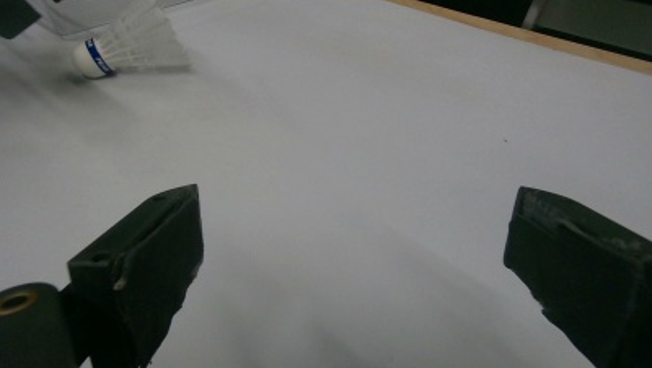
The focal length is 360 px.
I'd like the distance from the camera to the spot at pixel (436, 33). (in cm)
About 36.0 centimeters.
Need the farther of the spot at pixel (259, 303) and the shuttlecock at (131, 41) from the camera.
The shuttlecock at (131, 41).
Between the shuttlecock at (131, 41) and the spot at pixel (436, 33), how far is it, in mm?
About 280 millimeters.
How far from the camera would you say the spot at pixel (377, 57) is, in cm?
About 31.6 centimeters.
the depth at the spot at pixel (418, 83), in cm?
About 28.7 centimeters.
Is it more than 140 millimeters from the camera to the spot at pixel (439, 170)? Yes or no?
Yes.
